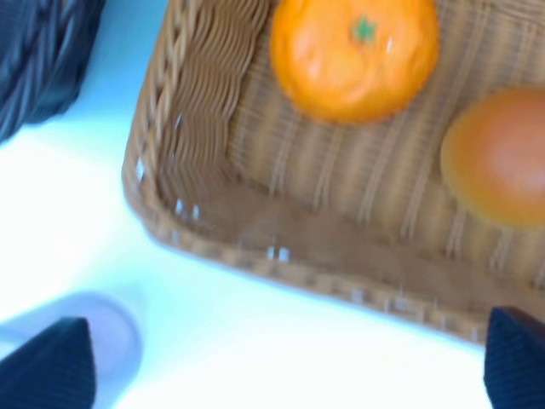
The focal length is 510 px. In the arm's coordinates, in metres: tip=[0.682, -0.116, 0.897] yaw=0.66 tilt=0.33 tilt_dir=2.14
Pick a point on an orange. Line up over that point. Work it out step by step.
Orange: at (352, 60)
Where the gripper would land: (273, 262)
Error right in the picture ≈ 0.038 m
Error up in the picture ≈ 0.091 m
Picture right, in the arm's axes = (cos(yaw), sin(yaw)) = (cos(0.66), sin(0.66)) = (0.790, 0.613)
Picture up, in the arm's axes = (-sin(yaw), cos(yaw)) = (-0.613, 0.790)
Move = error right * picture right + error up * picture up = 0.038 * (0.790, 0.613) + 0.091 * (-0.613, 0.790) = (-0.026, 0.095) m
Goal = tip + move = (0.682, -0.116) + (-0.026, 0.095) = (0.656, -0.021) m
Distance to move = sqrt((-0.026)^2 + 0.095^2) = 0.098 m
Lined up before moving (within 0.02 m)? 0.098 >= 0.02, so no
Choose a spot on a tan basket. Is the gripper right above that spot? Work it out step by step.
Tan basket: at (339, 212)
Where the gripper would land: (273, 262)
Error right in the picture ≈ 0.040 m
Error up in the picture ≈ 0.017 m
Picture right, in the arm's axes = (cos(yaw), sin(yaw)) = (cos(0.66), sin(0.66)) = (0.790, 0.613)
Picture up, in the arm's axes = (-sin(yaw), cos(yaw)) = (-0.613, 0.790)
Move = error right * picture right + error up * picture up = 0.040 * (0.790, 0.613) + 0.017 * (-0.613, 0.790) = (0.021, 0.038) m
Goal = tip + move = (0.682, -0.116) + (0.021, 0.038) = (0.703, -0.078) m
Distance to move = sqrt(0.021^2 + 0.038^2) = 0.043 m
Lined up (within 0.02 m)? 0.043 >= 0.02, so no
